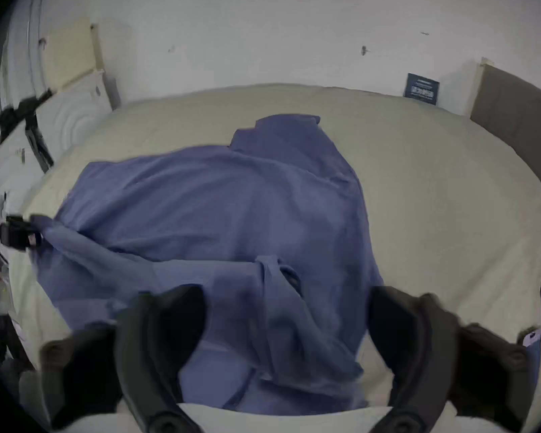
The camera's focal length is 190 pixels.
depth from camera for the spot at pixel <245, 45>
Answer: 63.2cm
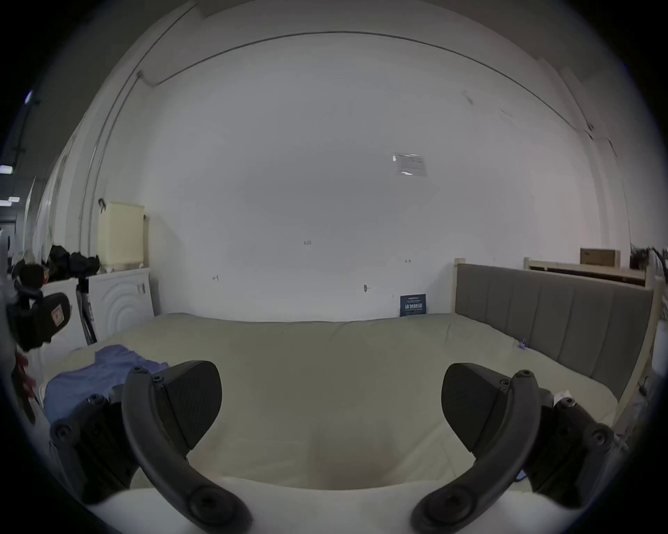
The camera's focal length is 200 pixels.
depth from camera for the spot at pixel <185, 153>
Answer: 109.8cm
